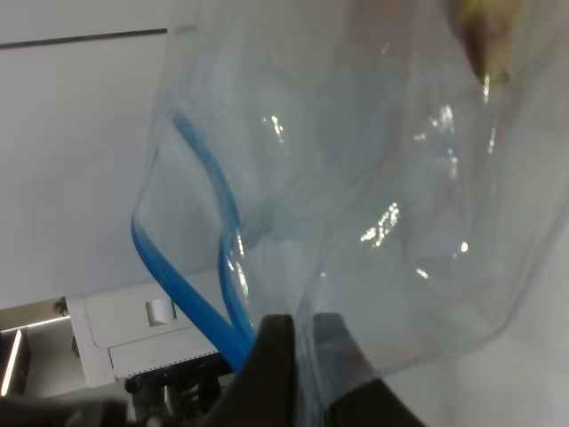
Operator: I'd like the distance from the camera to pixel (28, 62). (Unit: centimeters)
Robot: I'd estimate 66.4 cm.
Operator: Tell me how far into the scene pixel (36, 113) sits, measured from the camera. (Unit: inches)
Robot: Roughly 27.9 in.
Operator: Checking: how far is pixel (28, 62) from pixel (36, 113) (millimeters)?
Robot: Approximately 71 mm.
